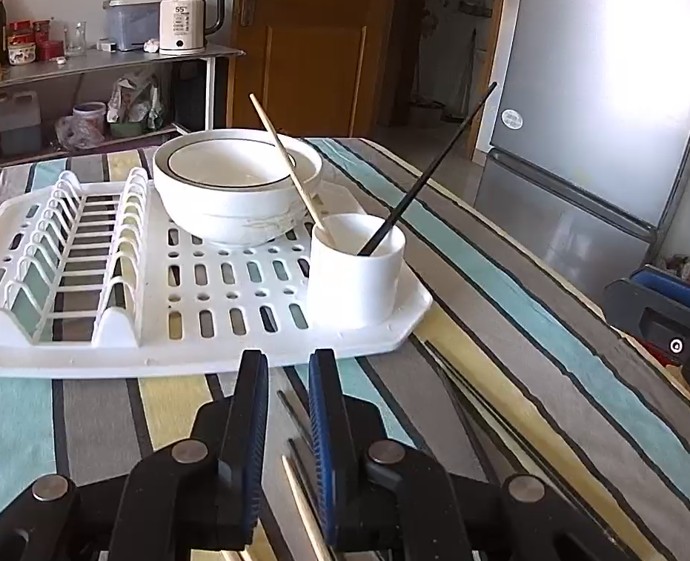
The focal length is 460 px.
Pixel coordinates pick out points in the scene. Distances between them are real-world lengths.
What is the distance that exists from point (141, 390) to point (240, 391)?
0.20 m

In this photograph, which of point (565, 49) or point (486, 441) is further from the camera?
point (565, 49)

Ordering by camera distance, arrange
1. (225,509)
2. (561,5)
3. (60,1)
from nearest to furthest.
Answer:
(225,509) → (561,5) → (60,1)

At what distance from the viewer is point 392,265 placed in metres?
0.32

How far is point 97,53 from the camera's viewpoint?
123.9cm

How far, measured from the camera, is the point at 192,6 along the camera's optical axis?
3.713 ft

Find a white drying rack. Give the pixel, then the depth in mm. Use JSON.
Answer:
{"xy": [180, 290], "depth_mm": 346}

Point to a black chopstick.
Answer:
(428, 172)

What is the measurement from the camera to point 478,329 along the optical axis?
1.233 feet

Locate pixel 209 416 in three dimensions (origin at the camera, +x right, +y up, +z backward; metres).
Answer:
(-0.029, -0.030, -0.094)

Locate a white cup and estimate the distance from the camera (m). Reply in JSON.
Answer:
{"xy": [356, 272], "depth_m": 0.308}

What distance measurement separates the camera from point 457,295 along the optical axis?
0.41m

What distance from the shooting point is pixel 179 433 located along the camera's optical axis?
0.25m

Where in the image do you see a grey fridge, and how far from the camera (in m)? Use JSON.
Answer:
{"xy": [617, 46], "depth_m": 0.757}

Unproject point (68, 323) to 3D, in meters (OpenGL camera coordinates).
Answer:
(-0.203, -0.035, -0.292)

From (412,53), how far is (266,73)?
2069 millimetres

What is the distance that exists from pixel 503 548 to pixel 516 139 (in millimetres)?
1121

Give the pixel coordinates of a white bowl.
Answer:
[236,187]

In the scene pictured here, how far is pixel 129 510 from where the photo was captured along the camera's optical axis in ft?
0.20

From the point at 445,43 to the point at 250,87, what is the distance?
104.24 inches

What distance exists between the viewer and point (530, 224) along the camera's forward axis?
1.08 metres

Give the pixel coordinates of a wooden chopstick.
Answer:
[291,172]

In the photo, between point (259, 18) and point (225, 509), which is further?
point (259, 18)
